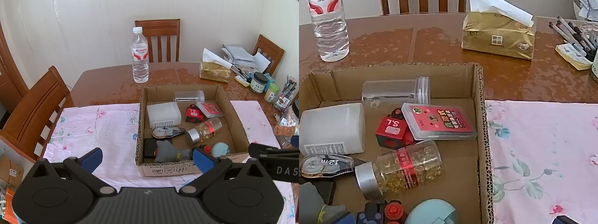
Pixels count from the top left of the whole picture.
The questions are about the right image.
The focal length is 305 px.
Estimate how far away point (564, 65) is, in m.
0.531
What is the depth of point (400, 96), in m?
0.392
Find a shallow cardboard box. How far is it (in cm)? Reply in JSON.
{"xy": [481, 127], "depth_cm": 34.8}
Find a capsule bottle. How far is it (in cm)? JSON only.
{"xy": [404, 170], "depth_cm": 31.1}
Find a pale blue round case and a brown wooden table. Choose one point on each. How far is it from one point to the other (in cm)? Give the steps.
Pale blue round case: at (432, 215), depth ≈ 30.3 cm
Brown wooden table: at (391, 46), depth ≈ 56.3 cm
Difference in the image plane ≈ 28.3 cm
Depth difference = 56.3 - 30.3 = 26.0 cm
Distance = √(difference in the image plane² + depth difference²) = √(28.3² + 26.0²) = 38.4 cm
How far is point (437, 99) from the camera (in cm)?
44.8
